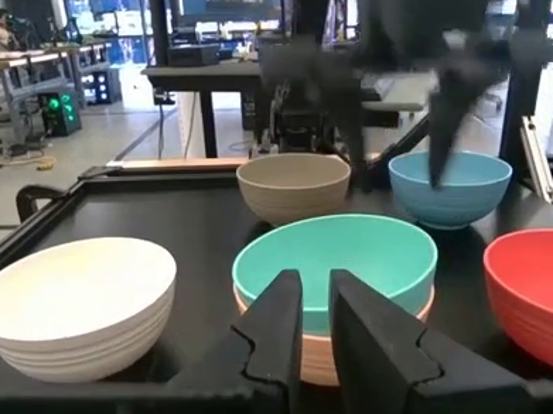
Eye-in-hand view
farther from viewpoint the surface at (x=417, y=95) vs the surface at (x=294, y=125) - The surface at (x=417, y=95)
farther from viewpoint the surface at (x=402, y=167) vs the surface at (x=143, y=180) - The surface at (x=143, y=180)
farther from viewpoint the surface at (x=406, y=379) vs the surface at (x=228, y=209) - The surface at (x=228, y=209)
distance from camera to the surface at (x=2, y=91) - 3.808 metres
